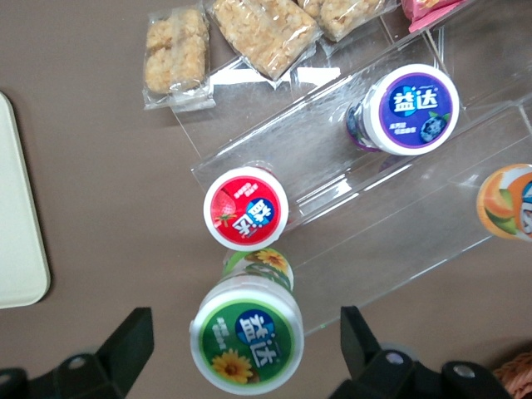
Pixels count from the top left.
The red-lidded canister appears at a camera distance of 203 millimetres.
The green gum appears at a camera distance of 148 millimetres.
The cream tray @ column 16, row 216 appears at a camera distance of 382 millimetres.
